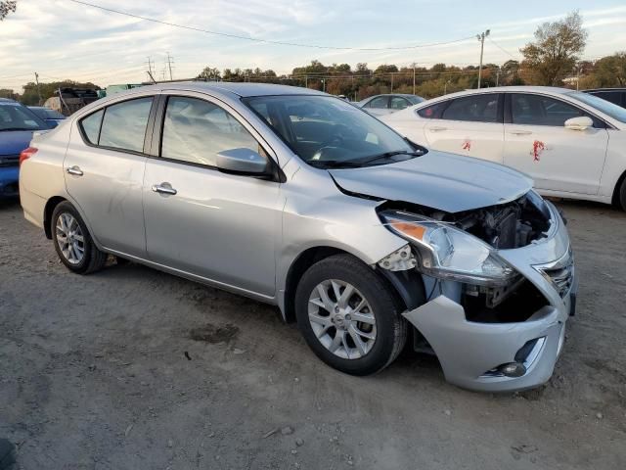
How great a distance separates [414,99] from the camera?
17297 mm

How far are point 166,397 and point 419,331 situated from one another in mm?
1466

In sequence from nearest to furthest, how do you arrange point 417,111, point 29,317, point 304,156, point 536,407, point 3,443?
1. point 3,443
2. point 536,407
3. point 304,156
4. point 29,317
5. point 417,111

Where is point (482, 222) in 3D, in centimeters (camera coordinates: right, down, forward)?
(97, -7, 303)

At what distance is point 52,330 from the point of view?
12.5ft

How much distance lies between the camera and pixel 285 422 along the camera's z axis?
2.78 m

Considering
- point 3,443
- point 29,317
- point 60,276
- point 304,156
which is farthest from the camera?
point 60,276

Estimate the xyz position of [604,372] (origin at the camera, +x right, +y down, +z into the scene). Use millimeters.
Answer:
(1737, 818, 3146)

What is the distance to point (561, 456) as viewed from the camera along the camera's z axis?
2.50 m

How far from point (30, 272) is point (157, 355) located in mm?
2308

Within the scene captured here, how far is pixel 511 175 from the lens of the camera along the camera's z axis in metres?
3.60

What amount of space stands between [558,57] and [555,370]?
185ft

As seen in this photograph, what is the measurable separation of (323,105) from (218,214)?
4.29 ft

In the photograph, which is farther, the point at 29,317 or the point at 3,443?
the point at 29,317

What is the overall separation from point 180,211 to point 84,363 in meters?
1.17

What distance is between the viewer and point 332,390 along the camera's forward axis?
3047 millimetres

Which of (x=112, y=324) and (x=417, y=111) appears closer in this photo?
(x=112, y=324)

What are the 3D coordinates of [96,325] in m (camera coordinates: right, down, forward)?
(-1.60, 0.67, 3.91)

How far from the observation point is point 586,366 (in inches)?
126

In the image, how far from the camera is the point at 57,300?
4.34 meters

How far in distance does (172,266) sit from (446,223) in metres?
2.15

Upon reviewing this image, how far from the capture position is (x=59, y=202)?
192 inches

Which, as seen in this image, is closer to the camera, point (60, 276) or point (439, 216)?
point (439, 216)
